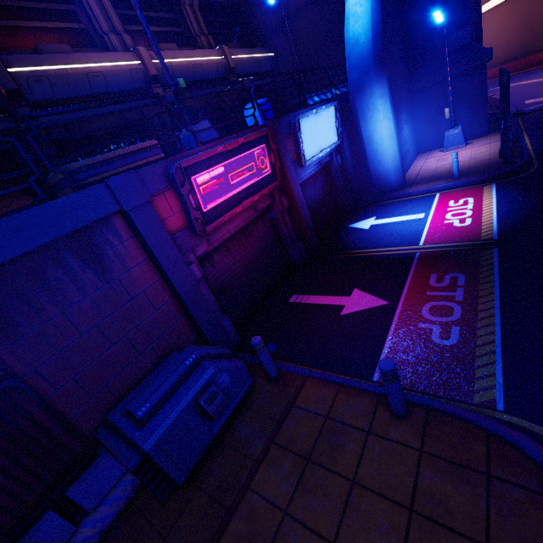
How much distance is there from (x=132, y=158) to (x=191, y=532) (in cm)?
653

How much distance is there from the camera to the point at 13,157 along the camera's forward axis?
27.6ft

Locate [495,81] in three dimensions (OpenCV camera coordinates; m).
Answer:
(27.72, -23.42, 33.53)

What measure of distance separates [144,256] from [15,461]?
3517mm

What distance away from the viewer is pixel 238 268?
27.3 feet

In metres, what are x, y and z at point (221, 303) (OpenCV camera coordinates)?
(-1.42, 0.91, 7.78)

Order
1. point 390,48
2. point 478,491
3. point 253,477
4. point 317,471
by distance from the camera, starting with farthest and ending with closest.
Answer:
point 390,48 → point 253,477 → point 317,471 → point 478,491

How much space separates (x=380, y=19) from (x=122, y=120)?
1104 centimetres

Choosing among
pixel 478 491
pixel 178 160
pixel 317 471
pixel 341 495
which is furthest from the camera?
pixel 178 160

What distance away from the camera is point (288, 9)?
15375 mm

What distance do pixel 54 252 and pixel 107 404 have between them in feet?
9.24

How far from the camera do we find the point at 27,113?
13.4 ft

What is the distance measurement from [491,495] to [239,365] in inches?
150

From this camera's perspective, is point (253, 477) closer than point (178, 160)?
Yes

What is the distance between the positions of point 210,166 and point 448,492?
6748mm

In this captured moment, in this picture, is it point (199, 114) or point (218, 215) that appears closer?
point (218, 215)

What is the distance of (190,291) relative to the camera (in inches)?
235

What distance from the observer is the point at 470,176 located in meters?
10.9

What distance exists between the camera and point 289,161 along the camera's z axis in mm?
8984

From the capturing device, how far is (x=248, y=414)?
16.9 ft

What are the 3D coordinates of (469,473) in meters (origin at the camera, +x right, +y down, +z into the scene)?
(2.38, 2.42, 3.26)

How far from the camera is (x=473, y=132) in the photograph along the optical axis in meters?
15.0

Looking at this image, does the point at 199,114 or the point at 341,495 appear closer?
the point at 341,495
